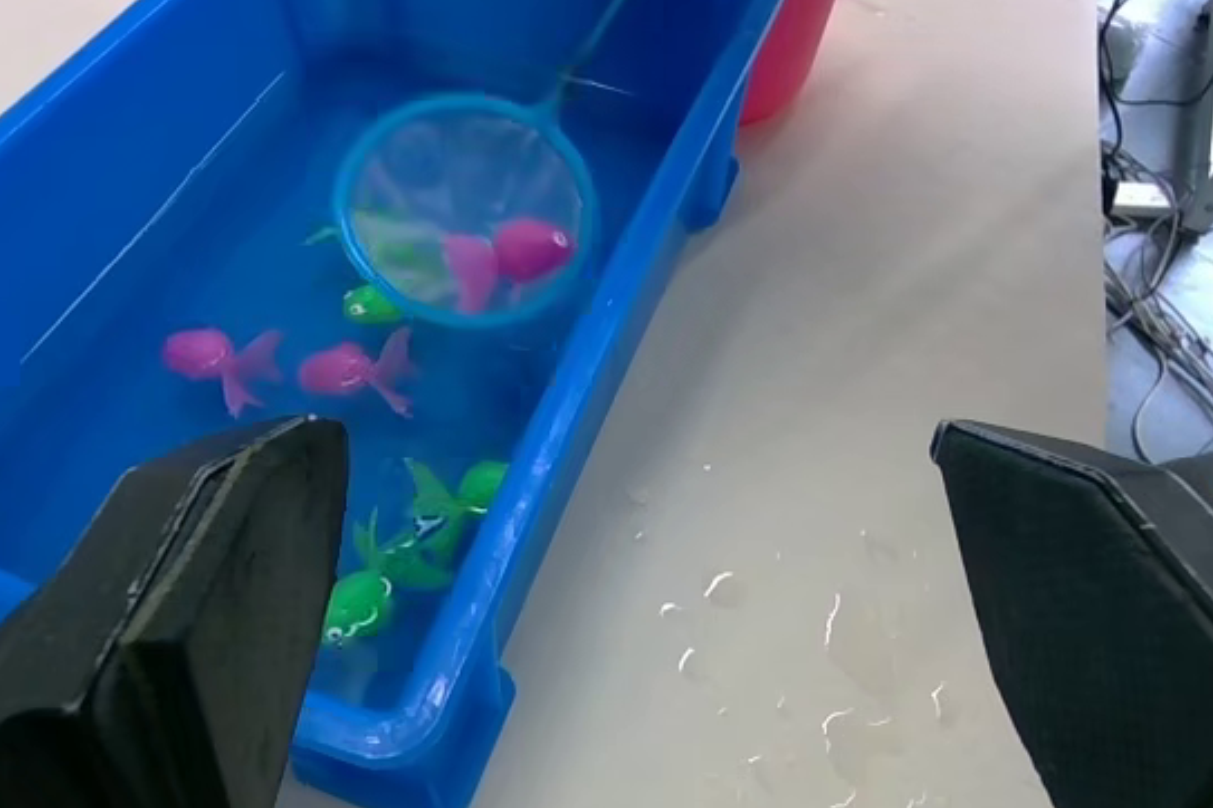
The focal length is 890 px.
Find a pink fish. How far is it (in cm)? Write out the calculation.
Position in the image: (197, 353)
Endpoints: (177, 372), (280, 372)
Size in the image = 280 - 177 = 103 px
True size ≈ 2.9 cm
Distance = focal length × true size / size in the image = 890 × 2.9 / 103 = 25.1 cm
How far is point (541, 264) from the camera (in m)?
0.278
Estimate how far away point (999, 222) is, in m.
0.354
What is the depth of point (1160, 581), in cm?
6.4
